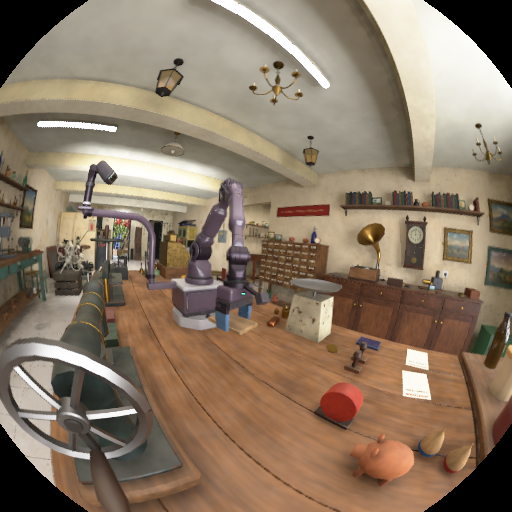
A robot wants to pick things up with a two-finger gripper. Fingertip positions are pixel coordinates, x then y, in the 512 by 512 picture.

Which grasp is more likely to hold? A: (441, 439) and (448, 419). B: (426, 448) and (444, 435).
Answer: B

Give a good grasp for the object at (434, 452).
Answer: [[428, 432], [442, 446]]

